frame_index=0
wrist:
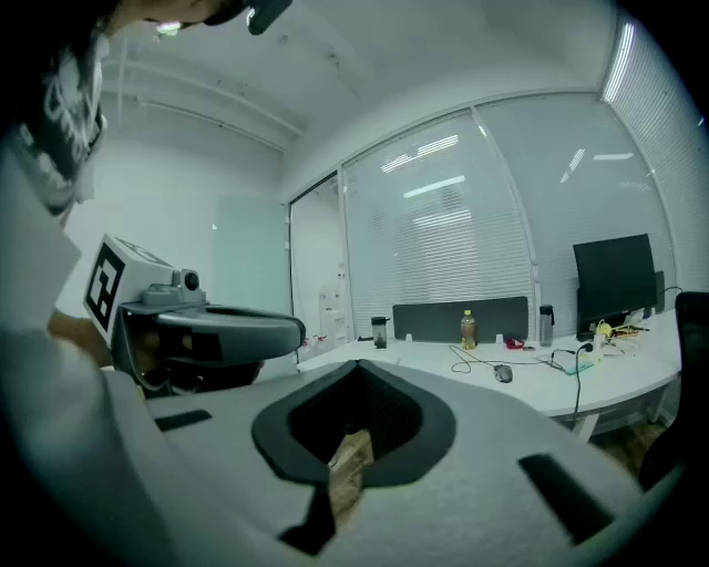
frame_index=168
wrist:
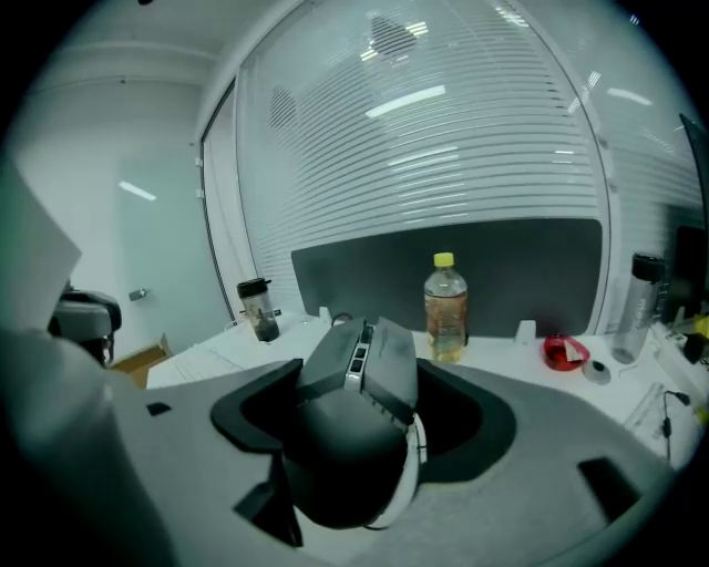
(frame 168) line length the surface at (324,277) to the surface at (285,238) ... 0.26 m
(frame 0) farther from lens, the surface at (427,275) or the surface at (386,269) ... The surface at (386,269)
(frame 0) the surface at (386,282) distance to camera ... 1.20 m
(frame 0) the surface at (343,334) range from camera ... 2.27 m
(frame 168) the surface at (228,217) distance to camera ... 1.33 m
